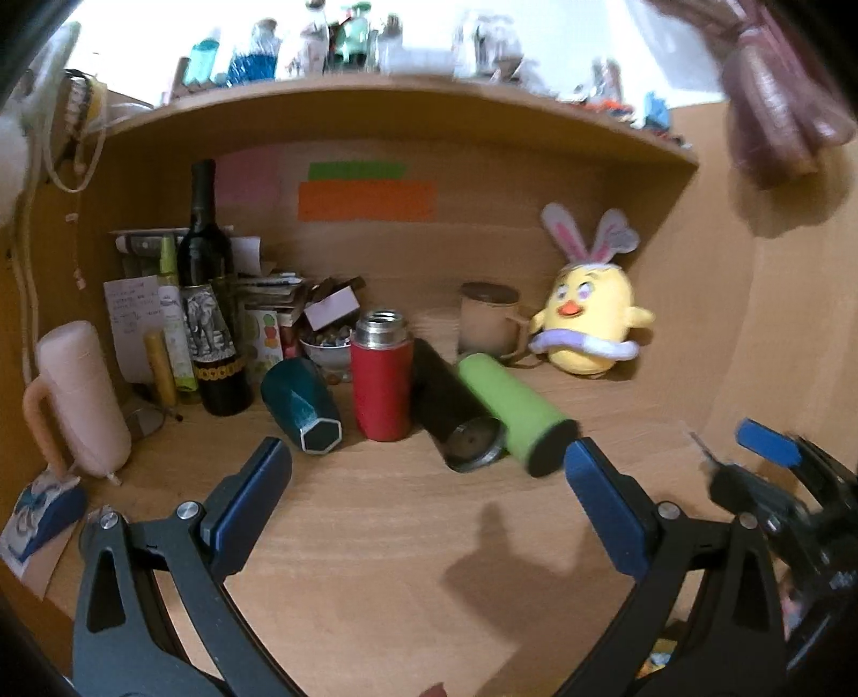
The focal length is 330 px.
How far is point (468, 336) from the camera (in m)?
0.492
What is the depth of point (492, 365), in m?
0.378
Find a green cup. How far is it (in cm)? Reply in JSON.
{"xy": [540, 434], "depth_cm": 26.1}
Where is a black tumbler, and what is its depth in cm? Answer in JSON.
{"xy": [469, 436], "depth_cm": 28.8}
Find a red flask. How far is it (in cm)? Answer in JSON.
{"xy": [382, 345], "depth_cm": 29.5}
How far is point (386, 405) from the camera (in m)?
0.315
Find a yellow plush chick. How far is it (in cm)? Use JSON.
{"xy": [591, 301], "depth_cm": 43.3}
